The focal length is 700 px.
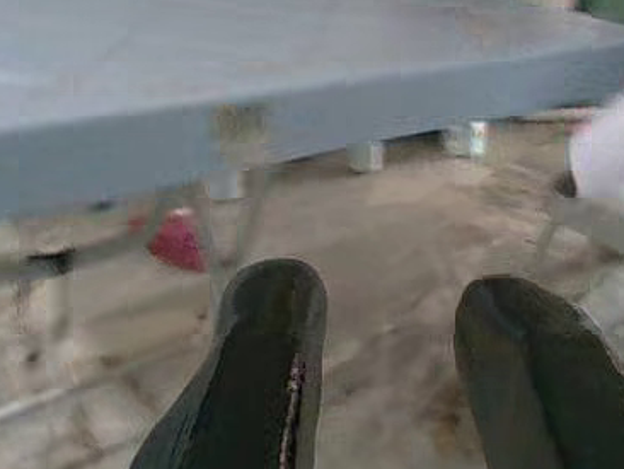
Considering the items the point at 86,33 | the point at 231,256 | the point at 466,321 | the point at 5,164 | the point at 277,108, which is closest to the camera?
the point at 466,321

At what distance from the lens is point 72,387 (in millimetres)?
1192

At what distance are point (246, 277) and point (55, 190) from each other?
24.7 centimetres

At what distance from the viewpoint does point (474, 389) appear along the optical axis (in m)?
0.091

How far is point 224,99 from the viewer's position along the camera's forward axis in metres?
0.357

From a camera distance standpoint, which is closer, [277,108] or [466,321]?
[466,321]

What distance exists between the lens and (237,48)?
443 mm

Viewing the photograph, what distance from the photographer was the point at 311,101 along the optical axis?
0.380 metres

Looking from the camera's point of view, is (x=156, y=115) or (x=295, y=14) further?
(x=295, y=14)

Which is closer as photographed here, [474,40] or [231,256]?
[474,40]

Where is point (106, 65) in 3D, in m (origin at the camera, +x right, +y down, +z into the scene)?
(-0.114, -0.094, 0.396)

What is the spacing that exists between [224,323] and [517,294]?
1.50 inches

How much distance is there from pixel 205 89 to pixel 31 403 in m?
0.896

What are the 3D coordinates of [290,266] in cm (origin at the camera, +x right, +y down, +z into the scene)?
(-0.3, 0.5, 9.9)

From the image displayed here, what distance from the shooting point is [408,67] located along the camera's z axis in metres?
0.426

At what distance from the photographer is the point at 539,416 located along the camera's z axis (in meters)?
0.066

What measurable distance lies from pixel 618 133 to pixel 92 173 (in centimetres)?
35.4

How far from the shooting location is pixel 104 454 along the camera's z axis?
3.530ft

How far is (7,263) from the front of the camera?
0.797 m

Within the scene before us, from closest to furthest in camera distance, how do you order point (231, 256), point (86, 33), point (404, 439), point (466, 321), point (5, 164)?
point (466, 321), point (5, 164), point (86, 33), point (231, 256), point (404, 439)

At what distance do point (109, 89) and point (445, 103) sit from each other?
0.206 meters

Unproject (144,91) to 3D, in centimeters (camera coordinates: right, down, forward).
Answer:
(-8.5, -7.3, 35.9)

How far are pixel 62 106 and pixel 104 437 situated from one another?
881 millimetres
